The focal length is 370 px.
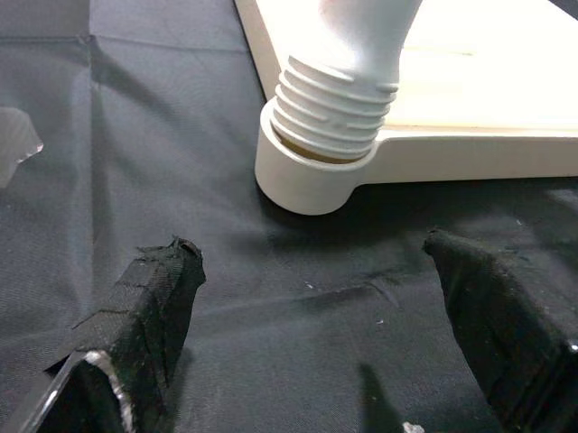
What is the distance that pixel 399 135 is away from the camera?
0.17m

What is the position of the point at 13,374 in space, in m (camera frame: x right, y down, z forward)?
(-0.086, 0.049, 0.114)

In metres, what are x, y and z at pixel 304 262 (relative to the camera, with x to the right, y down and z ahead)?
(0.007, 0.021, 0.164)

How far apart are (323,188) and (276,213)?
0.088 ft

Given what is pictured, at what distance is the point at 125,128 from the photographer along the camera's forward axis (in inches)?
7.47

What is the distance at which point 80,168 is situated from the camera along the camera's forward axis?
0.17m

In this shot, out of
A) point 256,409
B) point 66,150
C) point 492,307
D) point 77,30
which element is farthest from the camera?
point 77,30

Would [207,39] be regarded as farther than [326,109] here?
Yes

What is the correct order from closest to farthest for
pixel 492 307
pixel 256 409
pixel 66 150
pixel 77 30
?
1. pixel 492 307
2. pixel 256 409
3. pixel 66 150
4. pixel 77 30

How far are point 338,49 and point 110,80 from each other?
148mm

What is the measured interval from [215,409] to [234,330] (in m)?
0.03

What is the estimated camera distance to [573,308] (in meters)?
0.06

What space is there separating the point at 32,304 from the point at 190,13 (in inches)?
9.20

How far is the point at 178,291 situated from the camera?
83mm

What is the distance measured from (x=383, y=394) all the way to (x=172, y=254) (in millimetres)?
102

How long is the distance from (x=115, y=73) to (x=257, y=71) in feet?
0.29

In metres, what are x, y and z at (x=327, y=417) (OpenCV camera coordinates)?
(0.014, 0.072, 0.130)

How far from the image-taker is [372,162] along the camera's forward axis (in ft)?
0.58

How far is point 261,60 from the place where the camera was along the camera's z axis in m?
0.23

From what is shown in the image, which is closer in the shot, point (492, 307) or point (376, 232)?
point (492, 307)

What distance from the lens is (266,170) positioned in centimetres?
17.1

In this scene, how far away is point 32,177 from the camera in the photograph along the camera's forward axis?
158 mm

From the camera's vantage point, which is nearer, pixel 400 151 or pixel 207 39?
pixel 400 151
